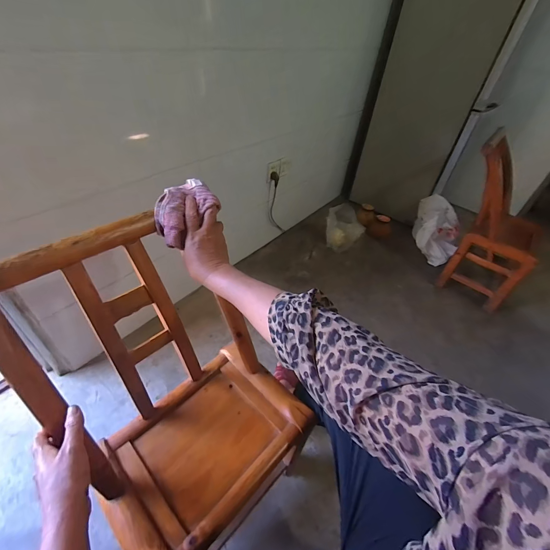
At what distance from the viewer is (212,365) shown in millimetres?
676

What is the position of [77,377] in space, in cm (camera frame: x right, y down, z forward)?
(-65.6, 33.9, 95.8)

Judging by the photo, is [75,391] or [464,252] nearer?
[75,391]

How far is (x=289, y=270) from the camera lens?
1.454 m

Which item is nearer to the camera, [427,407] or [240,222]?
[427,407]

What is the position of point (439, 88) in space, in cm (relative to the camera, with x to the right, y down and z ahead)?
(83.6, -94.7, 146.7)

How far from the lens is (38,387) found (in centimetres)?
39.7

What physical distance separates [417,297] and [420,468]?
139.6cm

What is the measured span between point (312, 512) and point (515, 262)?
1256mm

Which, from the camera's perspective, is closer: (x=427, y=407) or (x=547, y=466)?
(x=547, y=466)

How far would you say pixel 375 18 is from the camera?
1.481m

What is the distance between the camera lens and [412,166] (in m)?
1.745

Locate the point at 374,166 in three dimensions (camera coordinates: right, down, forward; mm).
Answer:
(658, -715, 1901)

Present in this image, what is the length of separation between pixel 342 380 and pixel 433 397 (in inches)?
3.00

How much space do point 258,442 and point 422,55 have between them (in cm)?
186.5

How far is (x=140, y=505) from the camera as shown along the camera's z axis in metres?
0.487

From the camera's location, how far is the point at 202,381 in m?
0.651

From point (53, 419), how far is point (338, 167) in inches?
76.18

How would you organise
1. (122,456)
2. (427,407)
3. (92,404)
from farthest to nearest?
(92,404), (122,456), (427,407)

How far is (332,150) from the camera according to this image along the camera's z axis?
183.9cm

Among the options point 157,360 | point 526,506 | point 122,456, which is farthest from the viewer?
point 157,360

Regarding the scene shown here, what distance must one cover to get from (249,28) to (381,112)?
91.1 centimetres

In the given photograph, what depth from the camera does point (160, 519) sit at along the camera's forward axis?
47.7 cm
